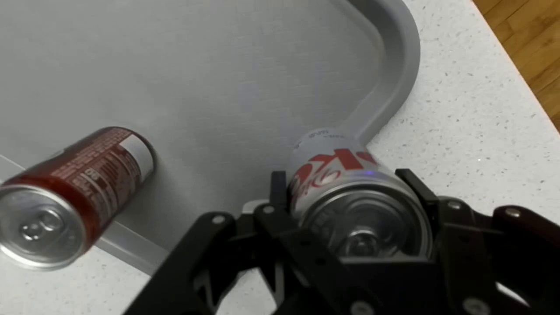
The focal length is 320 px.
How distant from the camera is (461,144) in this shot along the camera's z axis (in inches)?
10.66

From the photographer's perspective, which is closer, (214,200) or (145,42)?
(145,42)

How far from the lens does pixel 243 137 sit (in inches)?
10.38

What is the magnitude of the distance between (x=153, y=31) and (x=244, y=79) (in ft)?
0.242

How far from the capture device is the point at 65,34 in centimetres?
23.3

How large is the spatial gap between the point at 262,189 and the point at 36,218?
159mm

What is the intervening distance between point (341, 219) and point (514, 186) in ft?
0.787

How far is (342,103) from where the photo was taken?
0.836 feet

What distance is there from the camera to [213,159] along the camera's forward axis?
27.0 centimetres

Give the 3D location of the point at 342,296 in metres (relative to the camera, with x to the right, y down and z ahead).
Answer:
(0.014, 0.032, 0.072)

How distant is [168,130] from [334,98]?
136 millimetres

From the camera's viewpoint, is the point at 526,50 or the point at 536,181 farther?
the point at 526,50

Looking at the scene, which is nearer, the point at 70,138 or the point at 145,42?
the point at 145,42

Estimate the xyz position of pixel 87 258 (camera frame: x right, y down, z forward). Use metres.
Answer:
(-0.188, 0.101, 0.307)

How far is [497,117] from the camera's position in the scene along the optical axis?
10.35 inches

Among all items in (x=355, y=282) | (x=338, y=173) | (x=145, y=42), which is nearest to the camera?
(x=355, y=282)

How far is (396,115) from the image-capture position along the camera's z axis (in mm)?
261

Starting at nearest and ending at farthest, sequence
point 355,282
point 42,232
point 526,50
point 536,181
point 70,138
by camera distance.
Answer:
point 355,282 < point 42,232 < point 70,138 < point 536,181 < point 526,50

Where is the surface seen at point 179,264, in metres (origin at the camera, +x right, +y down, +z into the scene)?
(-0.030, 0.032, 0.093)

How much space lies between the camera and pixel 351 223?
0.132 metres

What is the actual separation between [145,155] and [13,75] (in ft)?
0.377

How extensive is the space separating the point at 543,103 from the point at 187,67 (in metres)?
1.353

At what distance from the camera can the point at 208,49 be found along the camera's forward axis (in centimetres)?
23.9
